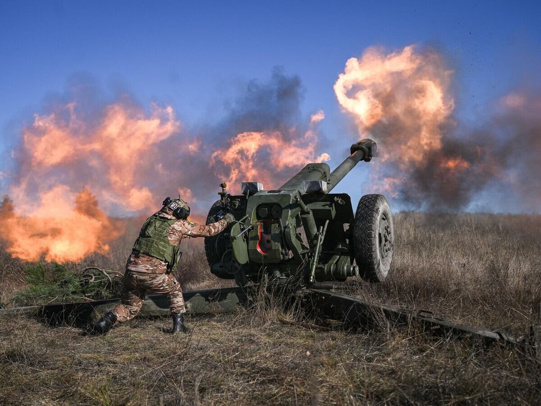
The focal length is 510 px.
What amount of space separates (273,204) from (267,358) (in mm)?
2348

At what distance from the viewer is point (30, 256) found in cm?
1088

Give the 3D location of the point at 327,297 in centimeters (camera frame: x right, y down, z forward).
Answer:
(70, 115, 626)

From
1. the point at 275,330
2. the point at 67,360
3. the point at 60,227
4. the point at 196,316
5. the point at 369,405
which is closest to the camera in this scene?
the point at 369,405

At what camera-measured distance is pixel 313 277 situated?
247 inches

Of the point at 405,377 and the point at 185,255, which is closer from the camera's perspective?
the point at 405,377

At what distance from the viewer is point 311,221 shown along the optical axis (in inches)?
265

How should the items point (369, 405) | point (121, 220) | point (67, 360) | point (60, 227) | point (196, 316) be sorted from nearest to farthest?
point (369, 405) < point (67, 360) < point (196, 316) < point (60, 227) < point (121, 220)

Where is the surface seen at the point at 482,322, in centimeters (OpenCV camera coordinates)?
(228, 128, 552)

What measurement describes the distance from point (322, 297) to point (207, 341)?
1586mm

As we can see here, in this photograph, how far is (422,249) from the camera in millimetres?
10688

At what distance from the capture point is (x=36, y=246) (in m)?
10.9

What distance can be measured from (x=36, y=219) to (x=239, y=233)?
22.8 ft

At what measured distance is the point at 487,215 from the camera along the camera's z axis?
17078 millimetres

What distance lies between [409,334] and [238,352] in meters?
1.65

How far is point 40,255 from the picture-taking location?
11.0 meters

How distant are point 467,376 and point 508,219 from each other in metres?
13.5

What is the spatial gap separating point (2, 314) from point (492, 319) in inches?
238

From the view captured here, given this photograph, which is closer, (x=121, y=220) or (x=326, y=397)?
(x=326, y=397)

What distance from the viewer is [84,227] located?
11180mm

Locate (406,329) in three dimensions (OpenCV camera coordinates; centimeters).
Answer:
(134, 124, 503)

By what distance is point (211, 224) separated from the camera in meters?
6.50

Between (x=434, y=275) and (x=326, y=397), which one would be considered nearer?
(x=326, y=397)
